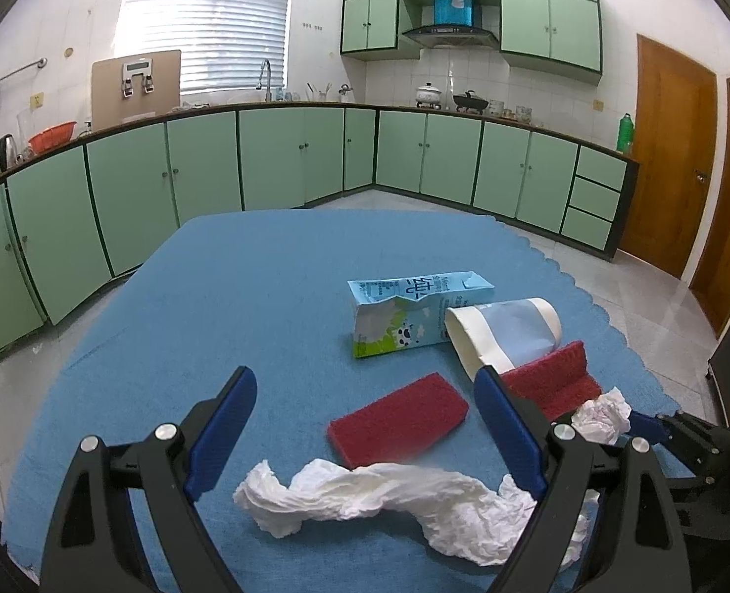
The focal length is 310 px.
**Question:** In this photo, does the spot at pixel 432,69 lie less than 50 in from the point the shot was taken from?
**Answer:** no

**Question:** So how far away from us is the spot at pixel 530,253 in this picture? A rough figure will do.
**Answer:** About 15 in.

**Question:** Tell me the distance from the viewpoint to the spot at pixel 433,45. A rough figure will do.
**Answer:** The depth is 82 in.

